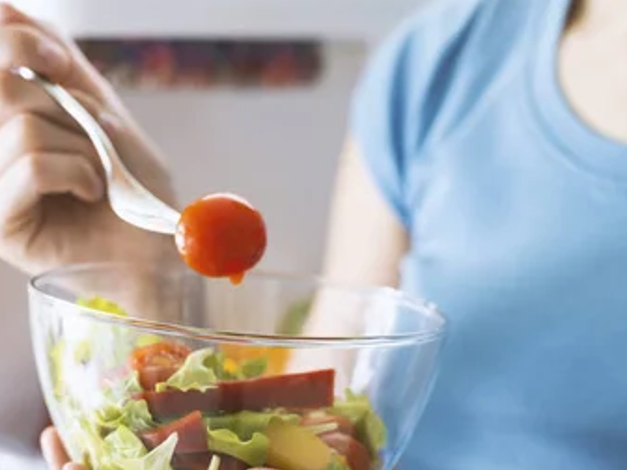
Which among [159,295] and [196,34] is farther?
[196,34]

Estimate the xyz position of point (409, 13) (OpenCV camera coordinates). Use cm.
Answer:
(7, -17, 110)

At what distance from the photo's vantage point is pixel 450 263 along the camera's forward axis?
2.67 feet

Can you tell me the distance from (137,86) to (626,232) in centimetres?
48

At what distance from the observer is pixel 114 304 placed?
0.73 m

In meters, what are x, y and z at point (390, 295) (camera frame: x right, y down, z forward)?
(0.04, 0.03, 0.76)

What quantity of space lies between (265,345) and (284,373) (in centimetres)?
4

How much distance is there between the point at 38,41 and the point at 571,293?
0.31 meters

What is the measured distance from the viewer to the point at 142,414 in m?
0.58

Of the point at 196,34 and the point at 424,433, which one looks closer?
the point at 424,433

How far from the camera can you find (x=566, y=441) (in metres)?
0.75

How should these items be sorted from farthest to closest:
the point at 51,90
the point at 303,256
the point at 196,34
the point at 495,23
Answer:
the point at 303,256 → the point at 196,34 → the point at 495,23 → the point at 51,90

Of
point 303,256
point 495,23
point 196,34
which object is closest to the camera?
point 495,23

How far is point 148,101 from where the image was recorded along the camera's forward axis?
113cm

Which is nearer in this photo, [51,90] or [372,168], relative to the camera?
[51,90]

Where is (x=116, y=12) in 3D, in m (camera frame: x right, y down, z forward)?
(-0.14, -0.16, 1.00)

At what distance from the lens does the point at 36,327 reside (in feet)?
2.15

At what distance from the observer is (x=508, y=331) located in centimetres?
78

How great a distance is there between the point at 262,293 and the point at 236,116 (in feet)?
1.30

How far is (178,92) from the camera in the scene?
114 cm

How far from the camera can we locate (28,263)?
2.54 ft

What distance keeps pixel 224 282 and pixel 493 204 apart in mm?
158

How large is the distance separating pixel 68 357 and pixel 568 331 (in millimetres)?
280
